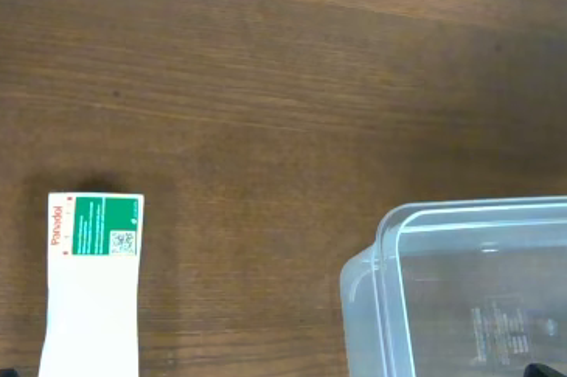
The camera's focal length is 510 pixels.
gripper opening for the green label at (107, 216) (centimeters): 3.3
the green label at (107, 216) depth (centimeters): 27.7
